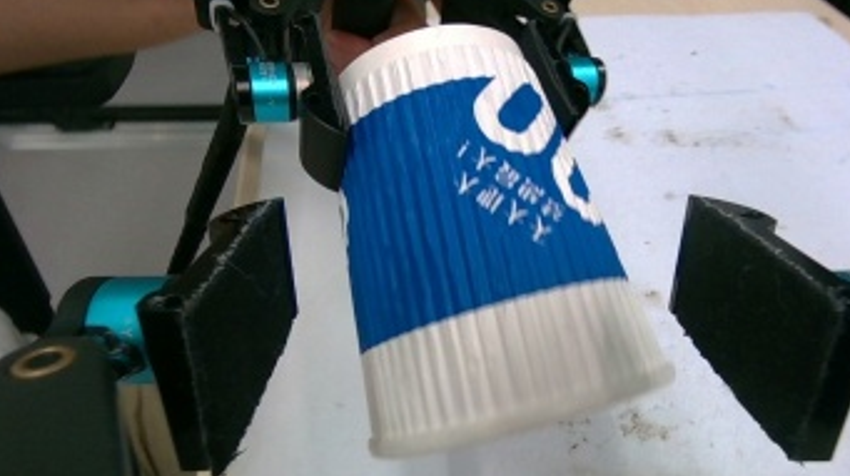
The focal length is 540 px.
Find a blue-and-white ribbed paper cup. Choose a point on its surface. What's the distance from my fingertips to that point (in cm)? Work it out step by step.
Where the fingertips would meet: pixel (483, 292), depth ≈ 11.2 cm
Blue-and-white ribbed paper cup: pixel (509, 342), depth ≈ 10.0 cm
Ahead = object depth − fingertip depth = 10.0 − 11.2 = -1.2 cm
Right of the fingertips ≈ 0.4 cm
Down from the fingertips ≈ 0.9 cm
Distance = √(ahead² + right² + down²) = √((-1.2)² + 0.4² + 0.9²) = 1.6 cm
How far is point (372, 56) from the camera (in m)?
0.127
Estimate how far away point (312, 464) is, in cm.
22.2
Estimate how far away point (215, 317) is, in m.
0.076
